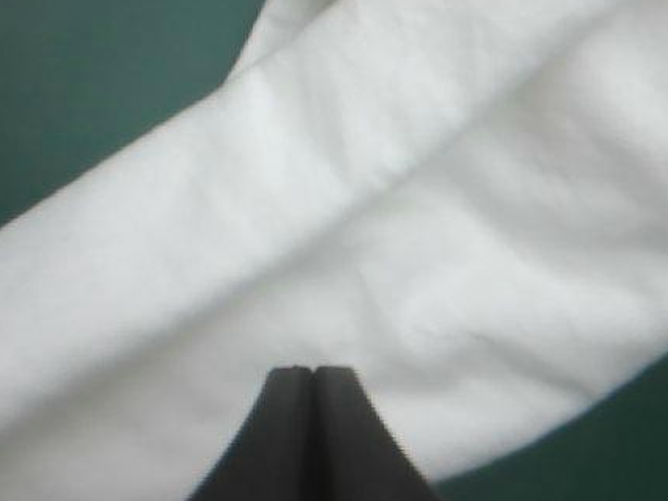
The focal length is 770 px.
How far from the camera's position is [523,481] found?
0.656 feet

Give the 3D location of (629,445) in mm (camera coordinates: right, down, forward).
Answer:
(76, 50, 206)

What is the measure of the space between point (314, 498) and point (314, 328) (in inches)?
3.41

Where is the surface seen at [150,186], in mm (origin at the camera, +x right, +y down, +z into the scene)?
(-42, -15, 177)

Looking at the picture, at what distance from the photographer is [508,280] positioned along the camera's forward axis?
19.5cm

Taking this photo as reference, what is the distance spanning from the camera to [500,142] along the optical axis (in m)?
0.198

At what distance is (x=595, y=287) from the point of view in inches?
7.92

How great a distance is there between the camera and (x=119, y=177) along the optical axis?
0.175 metres

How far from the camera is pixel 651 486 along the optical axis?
20.7cm

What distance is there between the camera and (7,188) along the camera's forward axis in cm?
17.5

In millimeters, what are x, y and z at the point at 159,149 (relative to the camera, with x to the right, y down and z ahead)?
(-40, -24, 177)

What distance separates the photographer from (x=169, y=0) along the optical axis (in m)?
0.182

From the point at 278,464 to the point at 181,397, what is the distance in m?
0.099

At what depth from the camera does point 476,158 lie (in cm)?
19.6

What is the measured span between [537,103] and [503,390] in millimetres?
74

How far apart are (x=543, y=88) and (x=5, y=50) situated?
132 millimetres

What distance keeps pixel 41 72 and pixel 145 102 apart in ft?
0.080

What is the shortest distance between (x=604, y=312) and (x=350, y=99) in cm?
8.4
